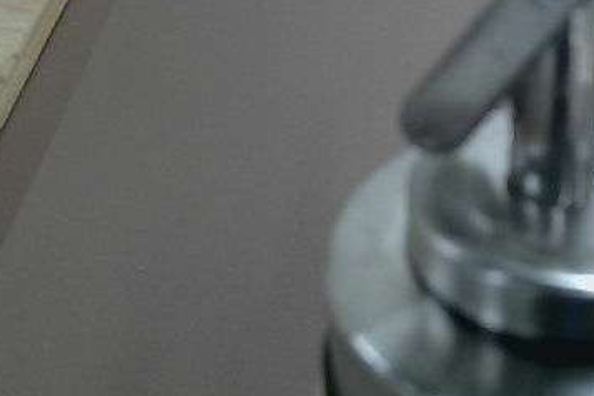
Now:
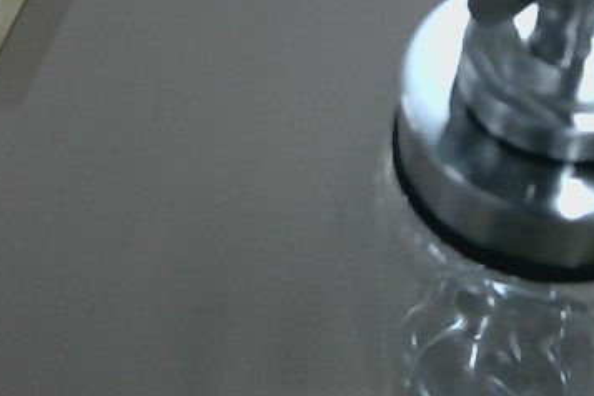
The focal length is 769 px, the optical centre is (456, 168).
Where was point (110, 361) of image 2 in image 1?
out of view
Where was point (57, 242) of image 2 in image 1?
out of view
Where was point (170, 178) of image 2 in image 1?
out of view
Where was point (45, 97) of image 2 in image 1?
out of view
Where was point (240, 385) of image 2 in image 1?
out of view
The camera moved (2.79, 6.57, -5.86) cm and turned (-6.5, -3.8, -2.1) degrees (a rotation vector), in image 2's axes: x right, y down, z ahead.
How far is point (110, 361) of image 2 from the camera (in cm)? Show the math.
Same point in image 1: out of view, so can't triangulate
Estimated depth: about 25.4 cm
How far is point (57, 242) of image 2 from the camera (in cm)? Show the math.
Same point in image 1: out of view, so can't triangulate
Estimated depth: about 27.7 cm
